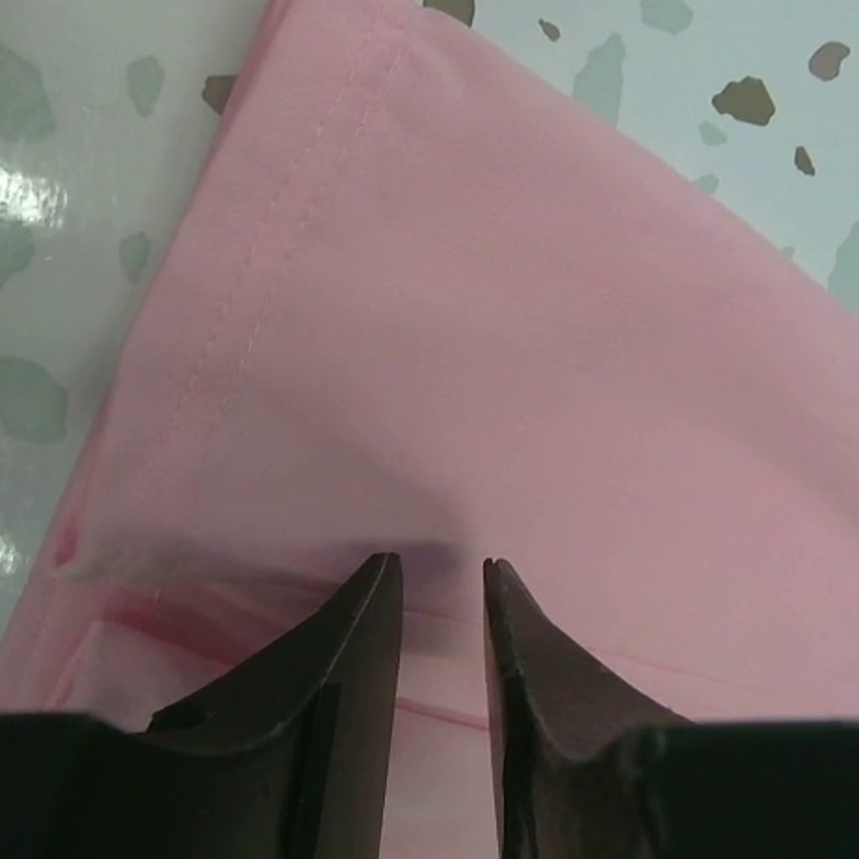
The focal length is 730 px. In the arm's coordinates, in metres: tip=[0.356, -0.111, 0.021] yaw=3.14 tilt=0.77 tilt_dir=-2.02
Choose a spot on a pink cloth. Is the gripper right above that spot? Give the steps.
Pink cloth: at (445, 330)
Going straight down, the gripper lands at: (411, 546)
Gap right in the picture: about 0.007 m
Gap up in the picture: about 0.048 m
Picture right, in the arm's axes = (cos(yaw), sin(yaw)) = (cos(3.14), sin(3.14)) = (-1.000, 0.002)
Picture up, in the arm's axes = (-sin(yaw), cos(yaw)) = (-0.002, -1.000)
Move = gap right * picture right + gap up * picture up = 0.007 * (-1.000, 0.002) + 0.048 * (-0.002, -1.000) = (-0.007, -0.048) m
Target = tip + move = (0.356, -0.111) + (-0.007, -0.048) = (0.349, -0.159) m
Distance to move = sqrt((-0.007)^2 + (-0.048)^2) = 0.049 m
Lined up (within 0.02 m)? 0.049 >= 0.02, so no
